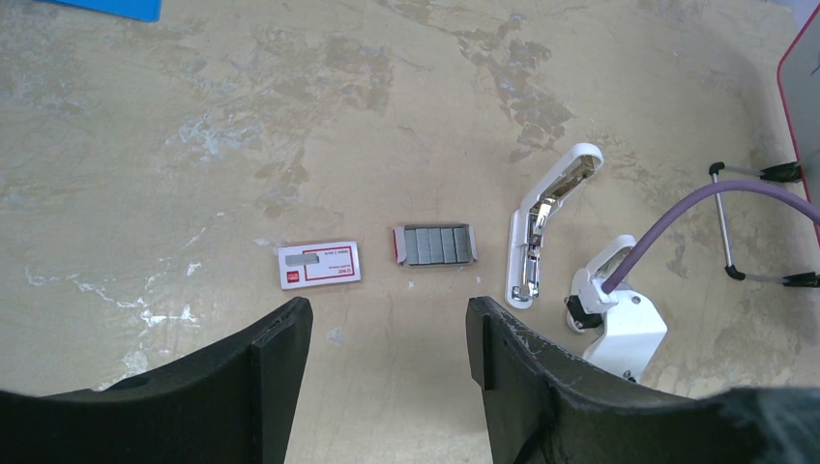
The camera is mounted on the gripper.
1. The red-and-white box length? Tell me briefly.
Measured end to end, the red-and-white box is approximately 6.8 centimetres.
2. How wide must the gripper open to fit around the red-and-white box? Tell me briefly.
The true width of the red-and-white box is 3.6 centimetres.
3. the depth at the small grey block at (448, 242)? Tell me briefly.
The small grey block at (448, 242) has a depth from the camera of 41.4 centimetres.
